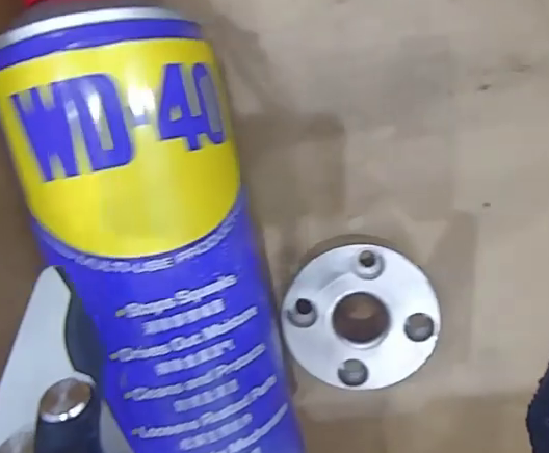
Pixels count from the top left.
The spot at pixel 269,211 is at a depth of 0.192 m.
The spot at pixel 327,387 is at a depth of 0.205 m.
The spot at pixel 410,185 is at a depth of 0.181 m.
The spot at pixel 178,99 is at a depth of 0.137 m.
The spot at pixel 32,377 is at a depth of 0.092 m.
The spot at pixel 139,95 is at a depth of 0.131 m.
